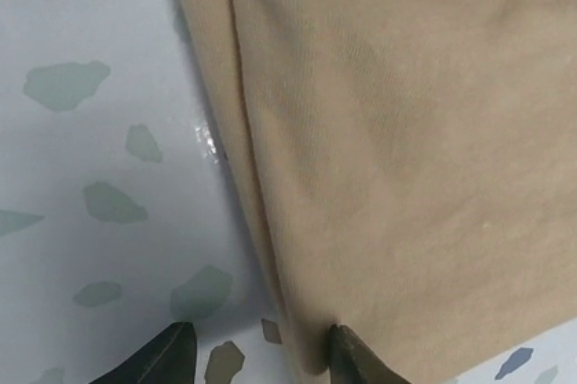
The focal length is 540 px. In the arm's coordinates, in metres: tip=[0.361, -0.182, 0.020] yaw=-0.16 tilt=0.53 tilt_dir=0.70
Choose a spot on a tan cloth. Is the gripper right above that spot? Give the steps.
Tan cloth: at (466, 102)
Where the gripper would land: (248, 314)
Offset right in the image ~ 0.055 m
Offset up in the image ~ 0.061 m
Image right, in the arm's axes = (cos(yaw), sin(yaw)) = (cos(-0.16), sin(-0.16)) = (0.987, -0.159)
Image up, in the arm's axes = (-sin(yaw), cos(yaw)) = (0.159, 0.987)
Move = offset right * image right + offset up * image up = 0.055 * (0.987, -0.159) + 0.061 * (0.159, 0.987) = (0.064, 0.051) m
Target = tip + move = (0.361, -0.182) + (0.064, 0.051) = (0.425, -0.131) m
Distance to move = sqrt(0.064**2 + 0.051**2) = 0.082 m
Lined up (within 0.02 m)? 0.082 >= 0.02, so no
